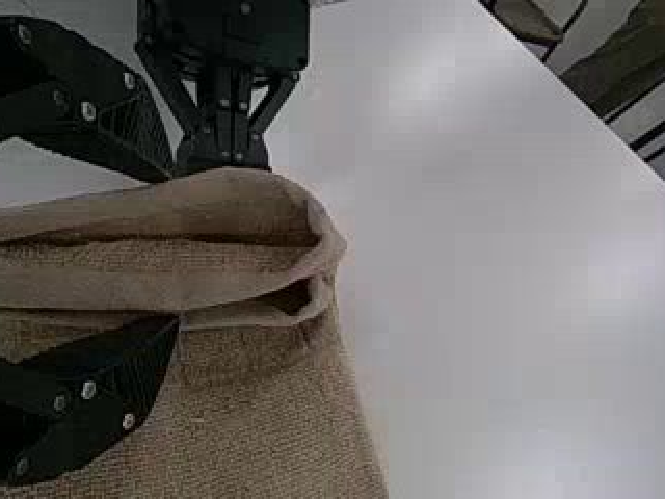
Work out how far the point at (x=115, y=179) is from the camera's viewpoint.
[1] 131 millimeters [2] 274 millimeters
[2]
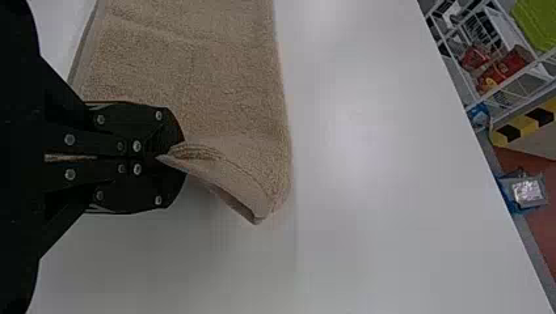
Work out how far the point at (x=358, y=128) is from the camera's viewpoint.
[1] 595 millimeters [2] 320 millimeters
[2]
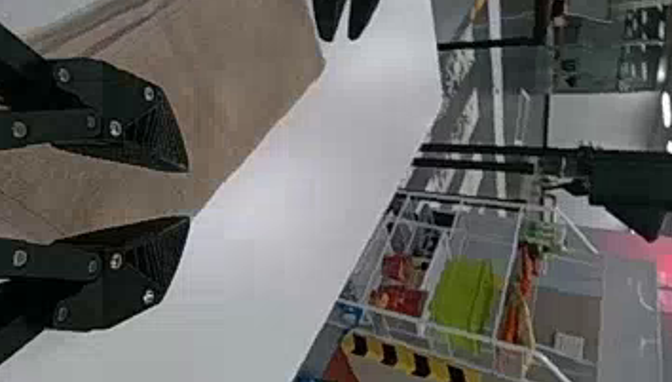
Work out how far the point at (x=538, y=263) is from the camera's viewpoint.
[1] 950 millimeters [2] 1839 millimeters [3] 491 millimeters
[2]
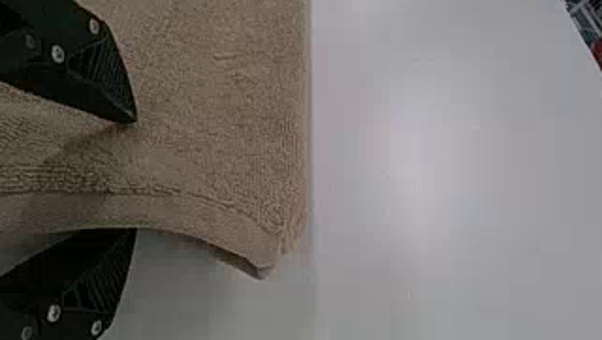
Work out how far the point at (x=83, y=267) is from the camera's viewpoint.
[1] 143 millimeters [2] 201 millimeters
[1]
